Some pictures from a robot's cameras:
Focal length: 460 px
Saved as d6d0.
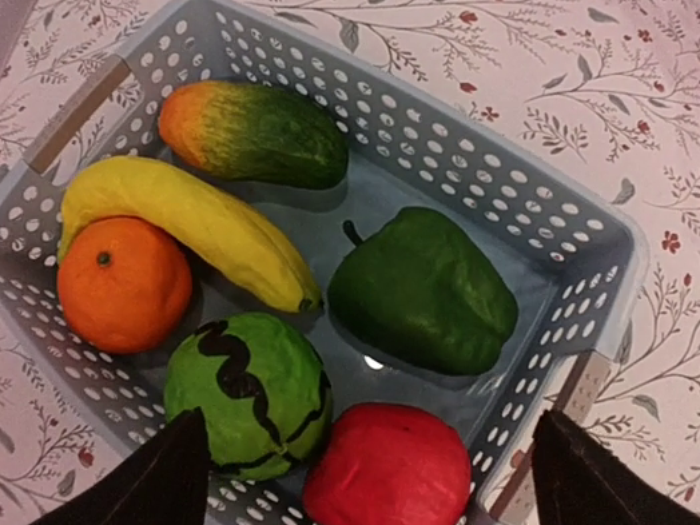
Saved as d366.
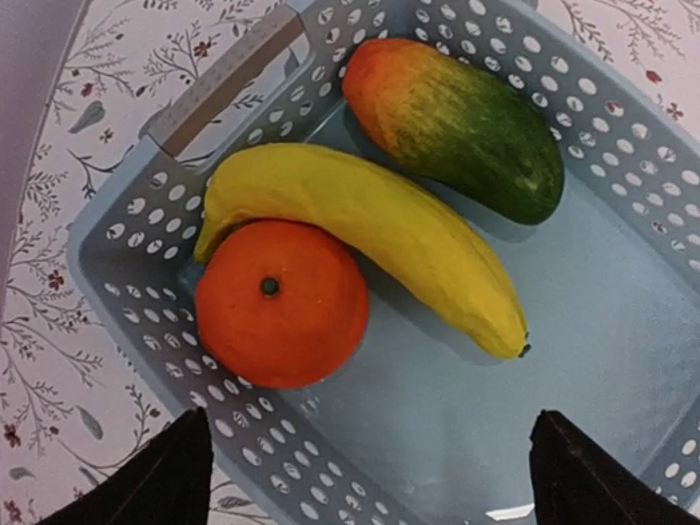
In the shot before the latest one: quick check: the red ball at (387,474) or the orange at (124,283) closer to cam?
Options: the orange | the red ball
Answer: the red ball
